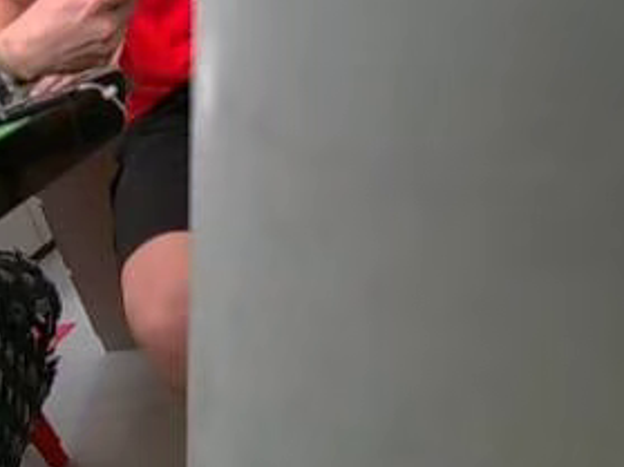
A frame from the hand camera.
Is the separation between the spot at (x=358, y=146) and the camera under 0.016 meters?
No
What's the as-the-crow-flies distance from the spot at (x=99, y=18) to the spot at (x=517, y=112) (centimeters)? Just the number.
84.4
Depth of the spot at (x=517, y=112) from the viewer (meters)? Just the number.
0.036
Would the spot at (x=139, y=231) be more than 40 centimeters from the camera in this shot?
Yes
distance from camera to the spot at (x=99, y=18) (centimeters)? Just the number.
82.9
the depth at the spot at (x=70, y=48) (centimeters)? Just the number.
84.0
